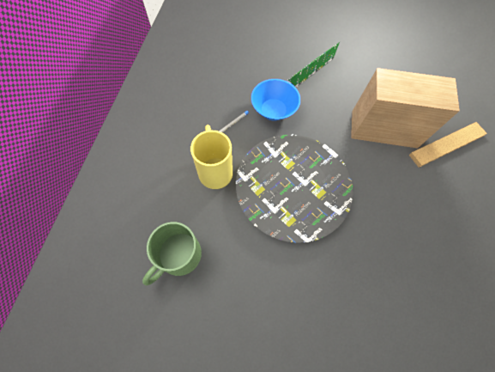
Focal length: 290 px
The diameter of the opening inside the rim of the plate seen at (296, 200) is 23.9 centimeters.
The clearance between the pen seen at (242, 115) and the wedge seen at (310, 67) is 13.5 centimeters.
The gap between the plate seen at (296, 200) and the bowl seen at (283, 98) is 3.5 centimeters.
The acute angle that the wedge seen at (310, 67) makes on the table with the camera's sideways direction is 43 deg.
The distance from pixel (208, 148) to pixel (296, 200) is 21.4 centimeters.
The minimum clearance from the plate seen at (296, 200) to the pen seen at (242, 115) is 8.3 centimeters.
